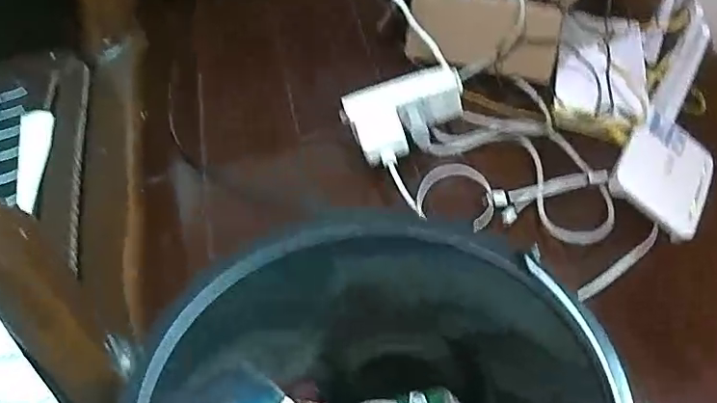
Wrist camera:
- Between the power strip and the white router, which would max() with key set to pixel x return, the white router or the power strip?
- the white router
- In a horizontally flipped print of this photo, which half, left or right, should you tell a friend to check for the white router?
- left
